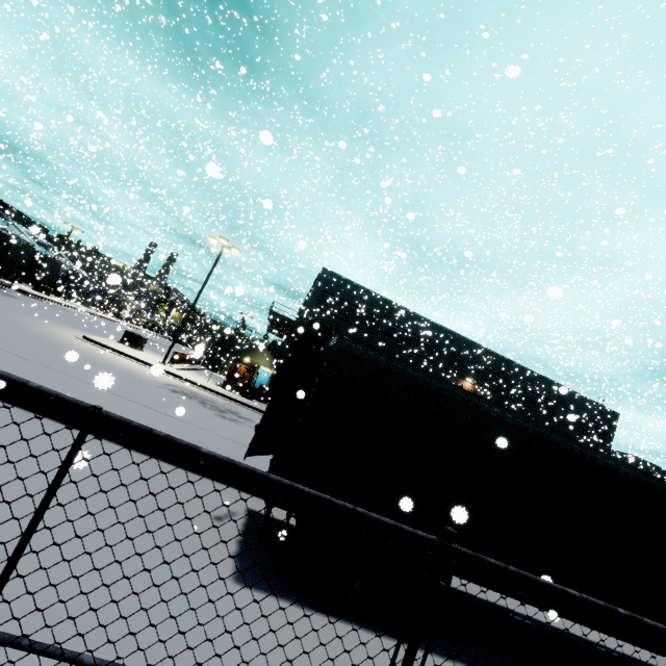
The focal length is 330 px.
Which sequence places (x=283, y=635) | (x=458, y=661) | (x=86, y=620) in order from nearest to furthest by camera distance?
1. (x=86, y=620)
2. (x=283, y=635)
3. (x=458, y=661)

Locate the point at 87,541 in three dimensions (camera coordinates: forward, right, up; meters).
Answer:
(4.36, -3.21, -2.73)

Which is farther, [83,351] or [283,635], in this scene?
[83,351]

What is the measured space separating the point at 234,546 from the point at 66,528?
2512 millimetres

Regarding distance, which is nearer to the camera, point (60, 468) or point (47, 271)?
point (60, 468)

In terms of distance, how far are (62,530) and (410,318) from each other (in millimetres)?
35482

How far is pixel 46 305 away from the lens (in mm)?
33156

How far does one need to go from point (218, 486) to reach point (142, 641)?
4.70m

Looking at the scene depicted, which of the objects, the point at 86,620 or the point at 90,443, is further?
the point at 90,443

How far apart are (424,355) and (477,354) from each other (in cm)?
660

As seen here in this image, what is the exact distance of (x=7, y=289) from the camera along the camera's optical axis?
32.0m

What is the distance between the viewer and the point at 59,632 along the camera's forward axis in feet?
10.1

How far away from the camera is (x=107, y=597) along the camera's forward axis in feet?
12.1

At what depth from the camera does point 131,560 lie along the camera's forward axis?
14.3 feet

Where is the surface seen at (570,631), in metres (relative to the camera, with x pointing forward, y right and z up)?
(8.51, 6.08, -7.62)

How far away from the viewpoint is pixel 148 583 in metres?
4.10

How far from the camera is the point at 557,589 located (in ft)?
6.80

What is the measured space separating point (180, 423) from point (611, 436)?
50.5 m

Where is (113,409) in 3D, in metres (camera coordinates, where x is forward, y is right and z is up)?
(8.70, -5.73, -2.00)

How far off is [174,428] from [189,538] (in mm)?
4557

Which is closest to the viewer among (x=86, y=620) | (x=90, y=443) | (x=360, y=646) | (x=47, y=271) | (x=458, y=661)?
(x=86, y=620)

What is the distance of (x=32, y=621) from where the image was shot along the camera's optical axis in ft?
10.1

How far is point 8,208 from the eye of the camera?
55812 mm
